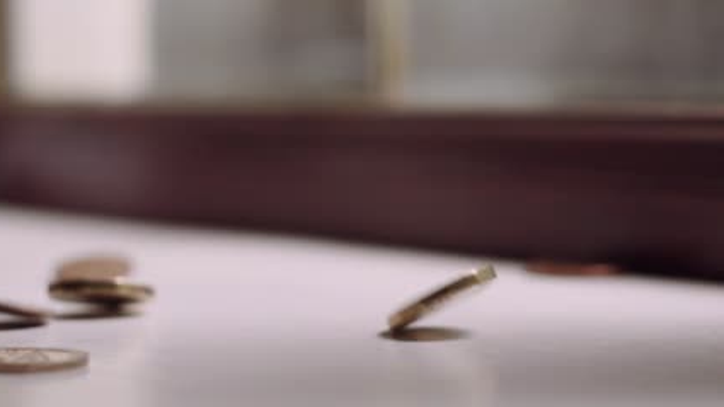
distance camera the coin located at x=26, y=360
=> around 40 cm
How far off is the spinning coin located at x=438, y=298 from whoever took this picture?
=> around 42 cm
